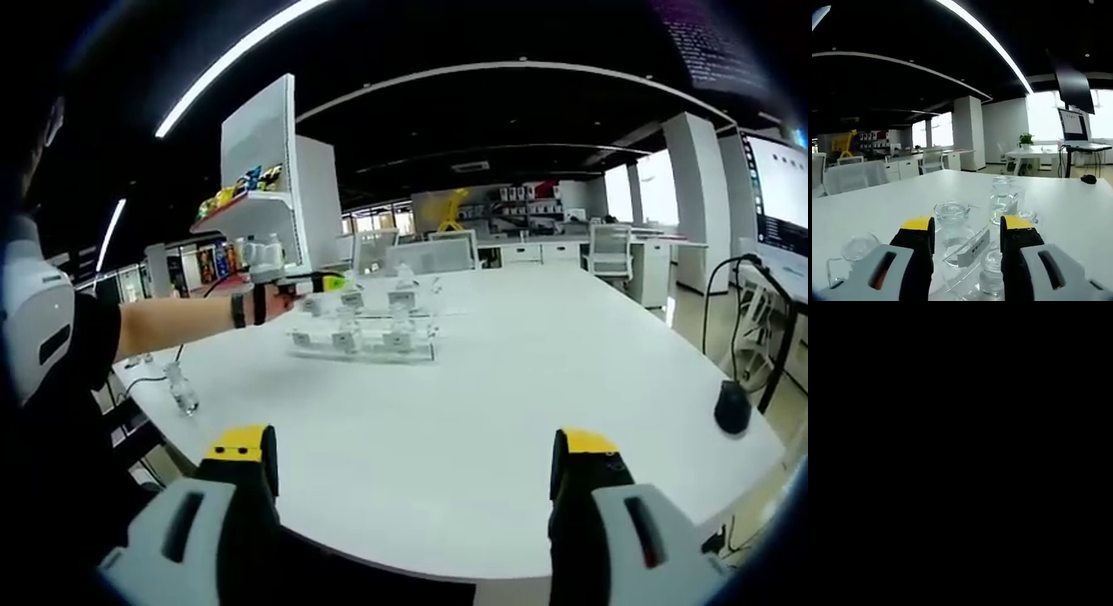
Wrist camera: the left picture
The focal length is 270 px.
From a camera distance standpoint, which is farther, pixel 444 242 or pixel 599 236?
pixel 599 236

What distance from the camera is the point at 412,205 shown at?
17.689 feet

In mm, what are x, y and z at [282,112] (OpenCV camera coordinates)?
(-746, -1081, 1072)

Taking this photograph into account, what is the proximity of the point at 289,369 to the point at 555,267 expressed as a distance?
3.683 ft

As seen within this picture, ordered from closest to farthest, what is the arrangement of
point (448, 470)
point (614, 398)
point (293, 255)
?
point (448, 470) < point (614, 398) < point (293, 255)

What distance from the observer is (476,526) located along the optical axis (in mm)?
155

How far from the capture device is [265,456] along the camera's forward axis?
3.21 inches

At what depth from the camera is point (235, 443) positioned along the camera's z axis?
0.079 m

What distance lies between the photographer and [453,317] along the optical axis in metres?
0.653

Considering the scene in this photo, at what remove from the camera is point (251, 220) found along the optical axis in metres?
1.259

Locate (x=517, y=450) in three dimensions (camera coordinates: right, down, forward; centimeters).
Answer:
(10.6, 15.1, 23.1)

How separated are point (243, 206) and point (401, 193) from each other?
15.931ft

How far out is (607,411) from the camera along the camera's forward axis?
0.242 metres

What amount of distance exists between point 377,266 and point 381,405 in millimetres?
1629

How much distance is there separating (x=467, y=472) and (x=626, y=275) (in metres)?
2.763

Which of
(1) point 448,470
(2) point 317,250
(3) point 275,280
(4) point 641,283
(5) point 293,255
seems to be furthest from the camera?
(2) point 317,250

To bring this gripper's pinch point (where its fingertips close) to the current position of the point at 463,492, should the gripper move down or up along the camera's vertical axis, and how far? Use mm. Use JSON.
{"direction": "down", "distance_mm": 115}

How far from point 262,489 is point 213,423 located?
384mm

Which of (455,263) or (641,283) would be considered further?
(641,283)

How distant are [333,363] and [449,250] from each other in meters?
0.980

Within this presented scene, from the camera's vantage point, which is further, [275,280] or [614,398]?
[275,280]

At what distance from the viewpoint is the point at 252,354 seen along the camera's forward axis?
1.880 feet

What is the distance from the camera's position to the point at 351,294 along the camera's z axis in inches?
20.54

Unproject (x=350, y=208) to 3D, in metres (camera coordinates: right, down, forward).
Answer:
(-1.419, -2.115, 5.507)

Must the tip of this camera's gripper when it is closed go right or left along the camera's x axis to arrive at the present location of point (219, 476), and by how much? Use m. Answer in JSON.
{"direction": "left", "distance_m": 0.079}

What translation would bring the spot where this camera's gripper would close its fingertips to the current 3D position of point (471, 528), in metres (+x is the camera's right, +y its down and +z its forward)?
(0.035, 0.126, 0.027)

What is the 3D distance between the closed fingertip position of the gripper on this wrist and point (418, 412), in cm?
21.4
